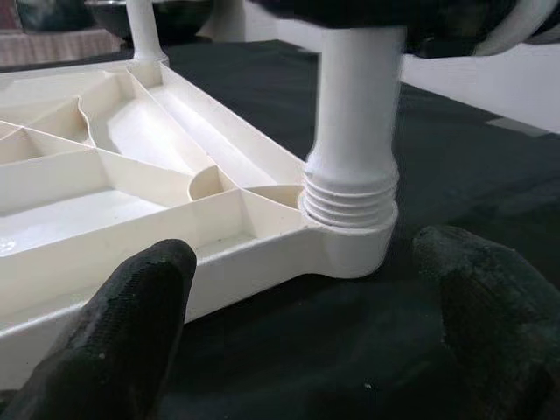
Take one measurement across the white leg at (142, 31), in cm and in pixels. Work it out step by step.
Actual size ≈ 3.6 cm
Opposite edges: (131, 33), (156, 29)
Apparent size = √((156 − 131)² + (33 − 29)²) = 25 px
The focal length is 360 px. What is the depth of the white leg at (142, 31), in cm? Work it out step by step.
Depth = focal length × actual size / apparent size = 360 × 3.6 / 25 = 51.8 cm
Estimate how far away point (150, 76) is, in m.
0.520
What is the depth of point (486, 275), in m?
0.071
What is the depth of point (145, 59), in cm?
53.2
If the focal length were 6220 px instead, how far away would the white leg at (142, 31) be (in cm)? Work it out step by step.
Depth = focal length × actual size / apparent size = 6220 × 3.6 / 25 = 895.7 cm
